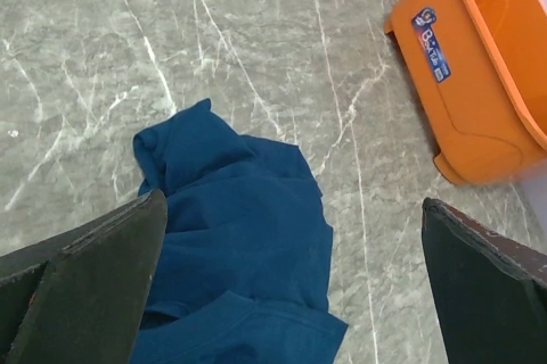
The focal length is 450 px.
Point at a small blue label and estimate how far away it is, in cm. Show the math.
Pixel: (423, 22)
Endpoints: (421, 11), (440, 82)
Size in the image = √((440 − 421)² + (82 − 11)²) = 73 px
Actual size ≈ 11.8 cm
Distance = focal length × actual size / size in the image = 450 × 11.8 / 73 = 72.7 cm
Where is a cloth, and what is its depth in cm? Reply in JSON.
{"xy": [238, 342], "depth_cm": 31.4}
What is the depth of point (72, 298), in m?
0.092
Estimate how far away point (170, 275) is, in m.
0.337
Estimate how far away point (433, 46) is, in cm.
67.8
